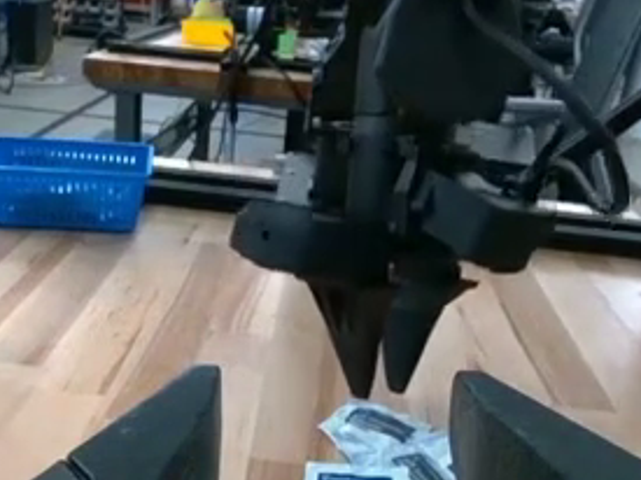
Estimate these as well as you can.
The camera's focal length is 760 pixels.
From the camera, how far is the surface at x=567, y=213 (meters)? 0.81
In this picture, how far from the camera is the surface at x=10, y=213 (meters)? 0.66
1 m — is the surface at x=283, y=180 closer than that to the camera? Yes
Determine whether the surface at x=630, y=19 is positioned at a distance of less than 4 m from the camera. Yes
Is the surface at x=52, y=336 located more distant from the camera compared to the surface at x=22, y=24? No
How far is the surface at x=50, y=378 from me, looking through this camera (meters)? 0.44
